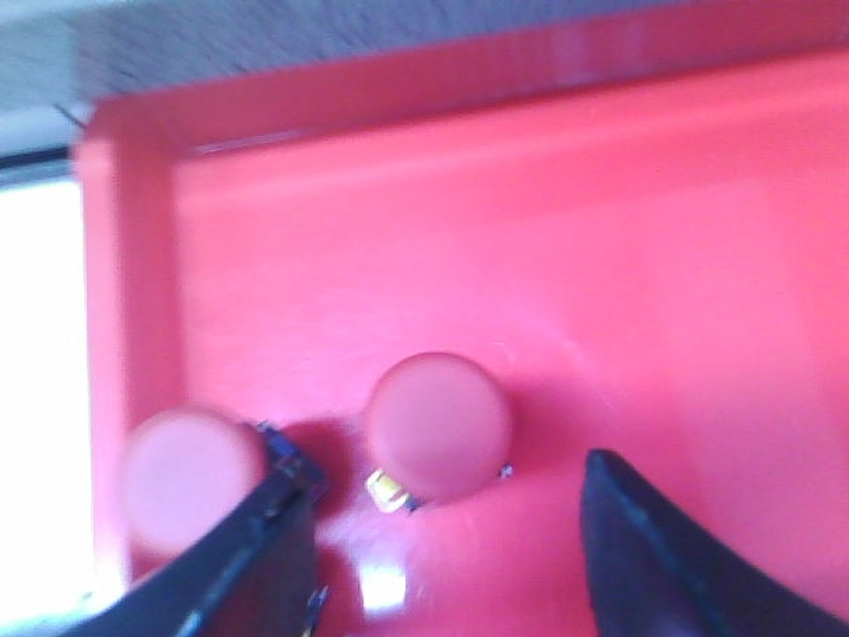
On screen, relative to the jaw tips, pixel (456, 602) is lower.
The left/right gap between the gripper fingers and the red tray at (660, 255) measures 7.8cm to the right.
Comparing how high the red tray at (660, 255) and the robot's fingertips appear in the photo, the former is higher.
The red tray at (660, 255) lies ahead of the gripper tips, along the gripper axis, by 15.7cm.
